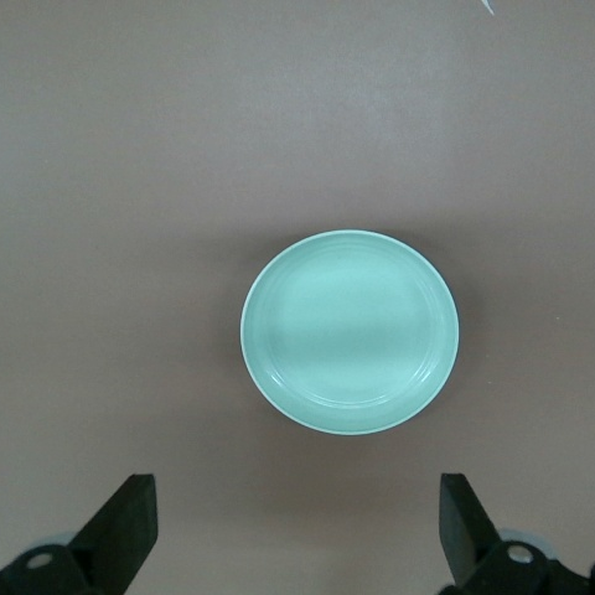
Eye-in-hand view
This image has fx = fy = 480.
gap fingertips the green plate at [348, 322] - 11.6 inches.
